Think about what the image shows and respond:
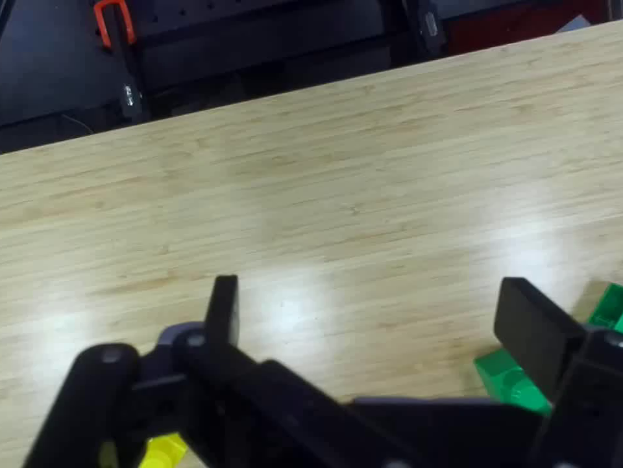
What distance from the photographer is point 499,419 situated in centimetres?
9.4

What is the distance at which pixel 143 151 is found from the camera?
0.392 m

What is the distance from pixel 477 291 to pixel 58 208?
0.363 meters

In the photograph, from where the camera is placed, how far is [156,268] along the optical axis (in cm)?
40.0

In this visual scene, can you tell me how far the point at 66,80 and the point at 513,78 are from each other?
1.293ft

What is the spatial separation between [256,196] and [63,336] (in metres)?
0.209

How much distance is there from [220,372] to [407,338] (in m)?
0.337

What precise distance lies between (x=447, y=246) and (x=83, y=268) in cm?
31.0

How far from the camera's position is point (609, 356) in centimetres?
11.2

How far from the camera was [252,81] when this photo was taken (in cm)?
43.9

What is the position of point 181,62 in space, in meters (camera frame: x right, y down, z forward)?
(-0.120, -0.158, 0.433)

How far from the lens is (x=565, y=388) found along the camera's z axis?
9.4 cm

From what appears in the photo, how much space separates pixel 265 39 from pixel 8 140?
0.859 ft

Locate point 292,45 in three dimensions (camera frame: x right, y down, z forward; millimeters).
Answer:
(-18, -173, 437)

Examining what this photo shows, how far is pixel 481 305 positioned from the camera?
0.413 m

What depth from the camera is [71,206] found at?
1.292ft

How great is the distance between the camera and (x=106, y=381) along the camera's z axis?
95 millimetres

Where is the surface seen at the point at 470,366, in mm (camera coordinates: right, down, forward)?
(135, 114, 418)
